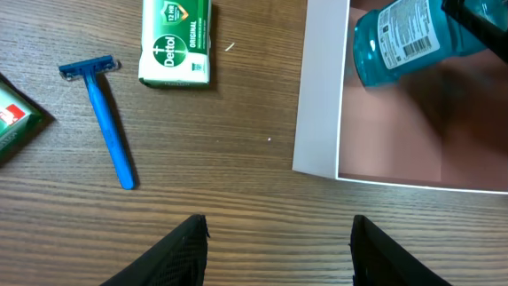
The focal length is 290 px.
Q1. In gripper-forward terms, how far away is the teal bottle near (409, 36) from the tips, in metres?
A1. Approximately 0.181 m.

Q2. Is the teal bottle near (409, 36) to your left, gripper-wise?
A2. No

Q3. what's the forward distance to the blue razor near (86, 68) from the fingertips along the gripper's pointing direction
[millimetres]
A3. Roughly 160 mm.

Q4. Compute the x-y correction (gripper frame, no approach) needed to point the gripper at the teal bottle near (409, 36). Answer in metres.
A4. Go 0.109 m to the right and 0.034 m up.

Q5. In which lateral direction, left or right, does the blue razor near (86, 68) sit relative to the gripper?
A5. Looks like left.

